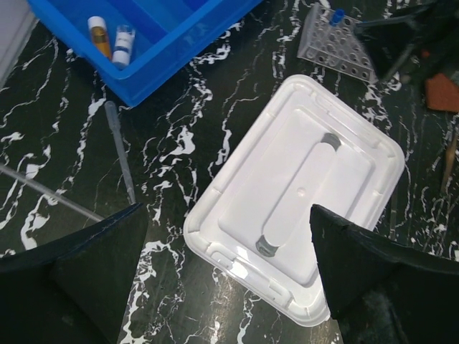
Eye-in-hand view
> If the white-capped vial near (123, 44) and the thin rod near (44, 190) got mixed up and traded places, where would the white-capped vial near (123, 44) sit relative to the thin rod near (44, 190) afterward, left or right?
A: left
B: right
A: left
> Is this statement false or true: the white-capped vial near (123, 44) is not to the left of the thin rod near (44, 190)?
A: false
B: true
B: true
